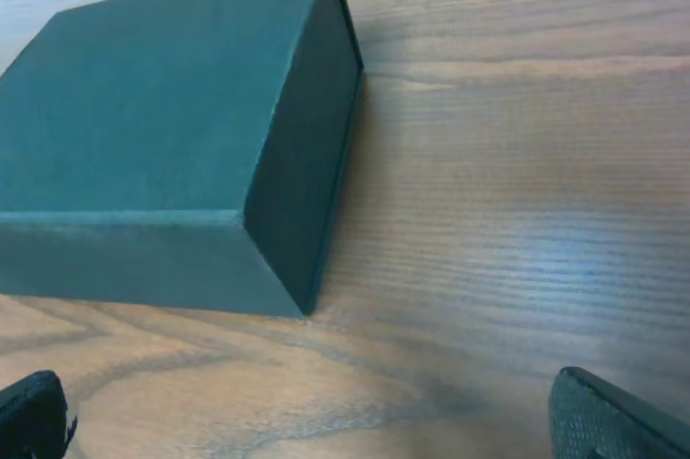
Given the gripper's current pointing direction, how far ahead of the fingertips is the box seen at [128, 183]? 0.118 metres
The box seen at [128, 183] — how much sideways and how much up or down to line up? left by 0.070 metres, up by 0.004 metres
